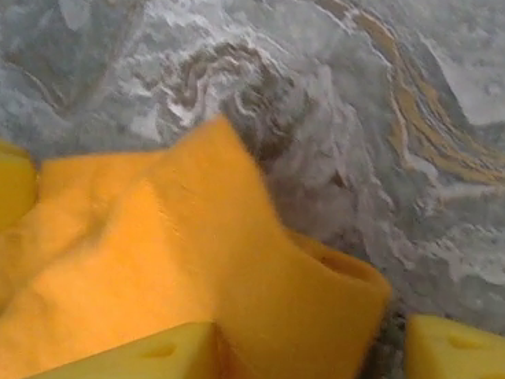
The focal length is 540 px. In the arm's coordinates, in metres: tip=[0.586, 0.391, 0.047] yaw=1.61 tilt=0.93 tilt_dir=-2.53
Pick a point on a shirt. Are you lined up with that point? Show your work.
Shirt: at (183, 267)
Spot straight below the gripper: (312, 345)
Error right in the picture ≈ -0.022 m
Error up in the picture ≈ 0.014 m
Picture right, in the arm's axes = (cos(yaw), sin(yaw)) = (cos(1.61), sin(1.61)) = (-0.039, 0.999)
Picture up, in the arm's axes = (-sin(yaw), cos(yaw)) = (-0.999, -0.039)
Move = error right · picture right + error up · picture up = -0.022 · (-0.039, 0.999) + 0.014 · (-0.999, -0.039) = (-0.013, -0.023) m
Goal = tip + move = (0.586, 0.391) + (-0.013, -0.023) = (0.573, 0.368) m
Distance to move = √((-0.013)² + (-0.023)²) = 0.026 m
Lined up (within 0.02 m)? 0.026 ≥ 0.02, so no
